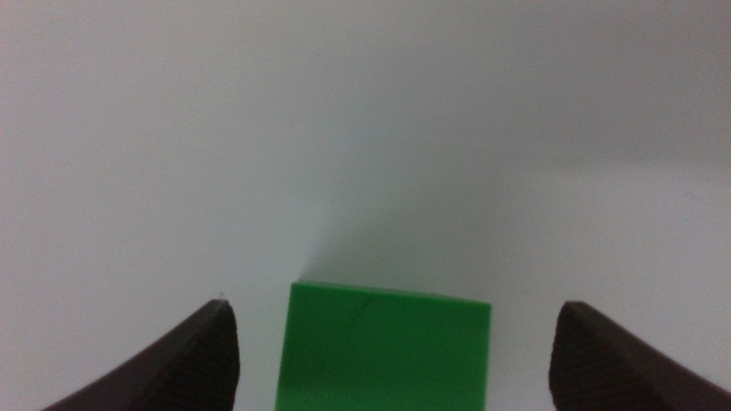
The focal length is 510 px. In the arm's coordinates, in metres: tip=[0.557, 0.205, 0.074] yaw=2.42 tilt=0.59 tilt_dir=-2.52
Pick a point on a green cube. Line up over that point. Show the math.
Green cube: pixel (384, 347)
Going straight down, the gripper lands at: (377, 344)
Offset right in the picture ≈ 0.002 m
Offset up in the picture ≈ -0.001 m
Picture right, in the arm's axes = (cos(yaw), sin(yaw)) = (cos(2.42), sin(2.42)) = (-0.751, 0.661)
Picture up, in the arm's axes = (-sin(yaw), cos(yaw)) = (-0.661, -0.751)
Move = offset right × picture right + offset up × picture up = 0.002 × (-0.751, 0.661) + (-0.001) × (-0.661, -0.751) = (-0.001, 0.002) m
Goal = tip + move = (0.557, 0.205) + (-0.001, 0.002) = (0.556, 0.207) m
Distance to move = √((-0.001)² + 0.002²) = 0.002 m
Already lined up (within 0.02 m)? 0.002 < 0.02, so yes
